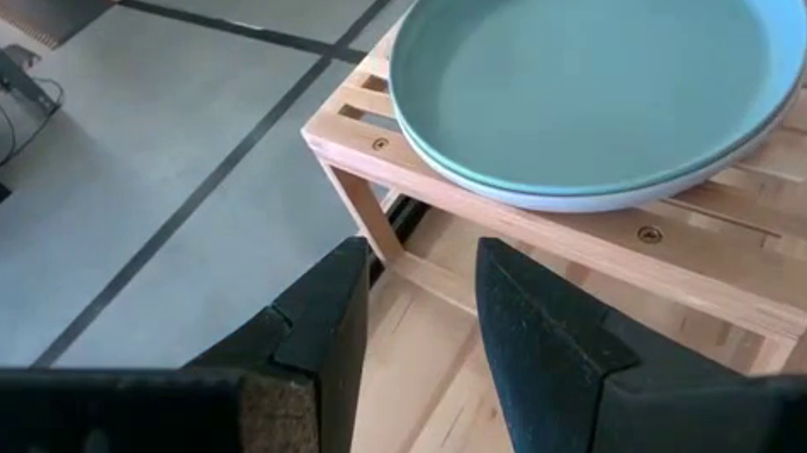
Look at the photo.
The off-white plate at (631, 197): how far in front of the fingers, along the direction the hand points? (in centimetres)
9.6
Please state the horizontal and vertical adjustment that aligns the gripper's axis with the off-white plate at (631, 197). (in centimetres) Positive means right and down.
+8.5, +2.6
